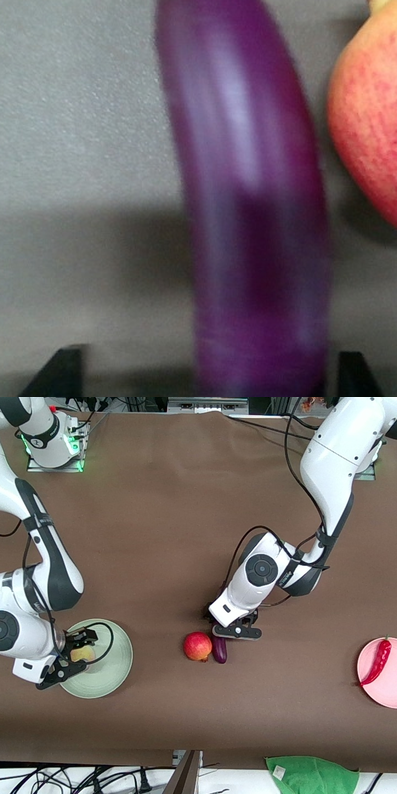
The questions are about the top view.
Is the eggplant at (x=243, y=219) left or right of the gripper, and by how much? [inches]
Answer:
0.4in to the right
